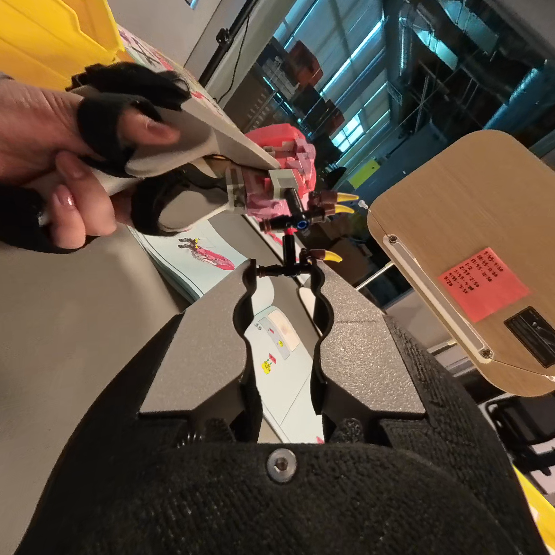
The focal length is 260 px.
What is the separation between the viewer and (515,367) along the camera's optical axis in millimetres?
318

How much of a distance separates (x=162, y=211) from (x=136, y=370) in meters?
0.126

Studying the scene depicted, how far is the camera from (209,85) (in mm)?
3016

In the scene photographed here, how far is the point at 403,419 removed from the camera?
6.0 cm

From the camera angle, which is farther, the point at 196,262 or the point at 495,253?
the point at 495,253

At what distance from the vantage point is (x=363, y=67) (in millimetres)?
5077

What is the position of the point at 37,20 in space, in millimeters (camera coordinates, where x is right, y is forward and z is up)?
(-176, 203, 188)

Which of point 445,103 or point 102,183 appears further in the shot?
point 445,103

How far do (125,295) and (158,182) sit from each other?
0.092 metres

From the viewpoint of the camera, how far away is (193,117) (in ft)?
0.478

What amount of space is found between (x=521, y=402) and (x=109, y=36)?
138.54 inches

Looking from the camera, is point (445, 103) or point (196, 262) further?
point (445, 103)

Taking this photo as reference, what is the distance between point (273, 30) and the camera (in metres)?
2.954

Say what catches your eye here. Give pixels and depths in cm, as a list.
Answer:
- open pale-blue instruction booklet (210,254): 31.0 cm

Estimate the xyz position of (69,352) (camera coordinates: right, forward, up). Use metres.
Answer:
(-0.124, 0.156, -0.045)

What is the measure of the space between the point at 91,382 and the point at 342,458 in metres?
0.163

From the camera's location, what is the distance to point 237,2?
2693 mm

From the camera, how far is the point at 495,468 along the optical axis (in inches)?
1.99
